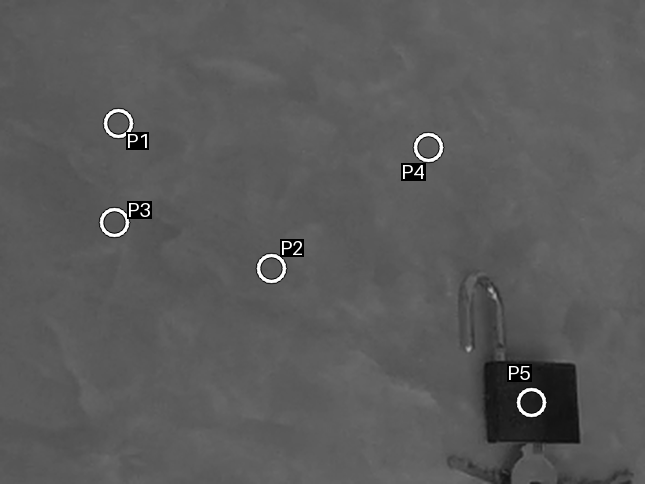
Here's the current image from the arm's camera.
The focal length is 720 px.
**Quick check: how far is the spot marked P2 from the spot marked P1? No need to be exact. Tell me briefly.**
About 0.07 meters apart.

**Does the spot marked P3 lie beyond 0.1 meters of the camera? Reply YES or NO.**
YES.

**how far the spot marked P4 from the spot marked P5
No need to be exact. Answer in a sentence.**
The distance is about 0.10 meters.

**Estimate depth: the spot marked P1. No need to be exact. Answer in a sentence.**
It's 0.23 meters away.

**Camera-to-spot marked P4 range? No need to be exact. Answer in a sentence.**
The camera is 0.27 meters from the spot marked P4.

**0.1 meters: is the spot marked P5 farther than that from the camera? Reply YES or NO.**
YES.

